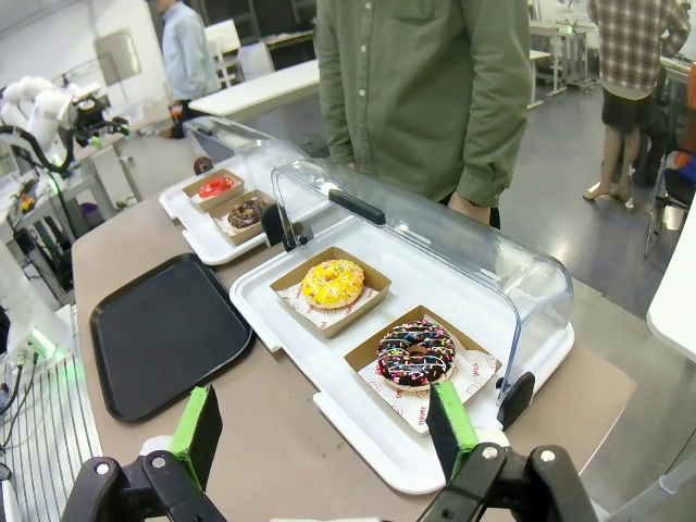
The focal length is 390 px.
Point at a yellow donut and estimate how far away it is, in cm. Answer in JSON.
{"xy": [332, 285], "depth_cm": 56.6}
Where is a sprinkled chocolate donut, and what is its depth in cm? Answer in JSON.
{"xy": [417, 352], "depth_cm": 44.0}
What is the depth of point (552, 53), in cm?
338.5
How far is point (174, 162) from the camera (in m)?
3.57
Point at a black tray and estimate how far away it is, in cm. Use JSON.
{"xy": [168, 328], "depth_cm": 60.8}
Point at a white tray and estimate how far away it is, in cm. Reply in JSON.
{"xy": [402, 456], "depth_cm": 37.4}
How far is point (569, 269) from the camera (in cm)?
161.7
